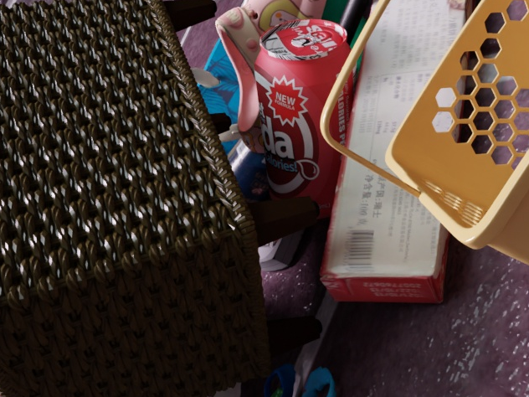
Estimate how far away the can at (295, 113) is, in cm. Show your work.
Edges: (321, 19), (321, 218)
True size ≈ 15.3 cm
Size in pixels = 218 − 19 = 199 px
Focal length ≈ 770 px
Depth = focal length × true size ÷ size in pixels = 770 × 15.3 ÷ 199 = 59.2 cm
